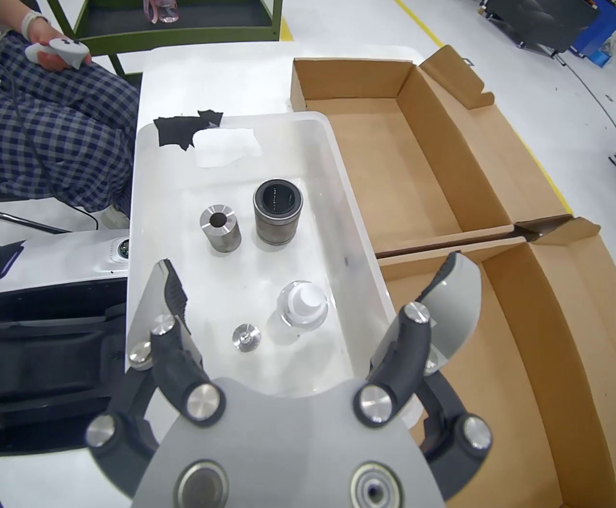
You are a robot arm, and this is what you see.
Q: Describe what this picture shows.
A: A robot gripper is above a white plastic bin holding a few metal parts and a small clear bottle, with open cardboard boxes to the right and a seated person at the upper left.
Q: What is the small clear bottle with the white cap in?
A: The white plastic bin
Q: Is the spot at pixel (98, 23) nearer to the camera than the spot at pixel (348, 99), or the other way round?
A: The spot at pixel (348, 99)
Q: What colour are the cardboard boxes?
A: The cardboard boxes are brown.
